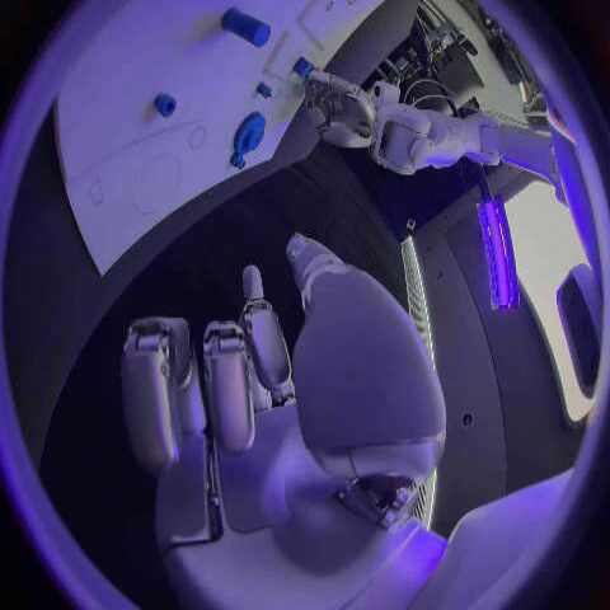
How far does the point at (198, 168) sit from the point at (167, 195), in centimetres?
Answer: 5.2 centimetres
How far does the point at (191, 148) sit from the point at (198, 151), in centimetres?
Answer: 1.6 centimetres
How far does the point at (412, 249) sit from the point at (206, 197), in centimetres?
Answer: 325.9 centimetres
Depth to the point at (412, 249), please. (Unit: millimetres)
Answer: 2620 millimetres
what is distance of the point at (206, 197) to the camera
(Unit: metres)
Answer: 0.276 metres
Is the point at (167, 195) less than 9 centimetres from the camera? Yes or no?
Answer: No
